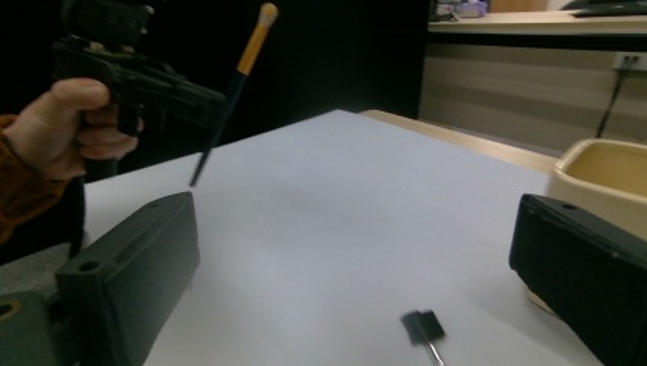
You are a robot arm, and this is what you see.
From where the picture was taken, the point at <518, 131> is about 1472 mm away.
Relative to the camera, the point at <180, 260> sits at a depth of 81 mm.
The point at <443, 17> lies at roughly 1727 mm from the camera.
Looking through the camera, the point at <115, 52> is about 258 mm away.
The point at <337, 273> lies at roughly 295 mm from the camera.
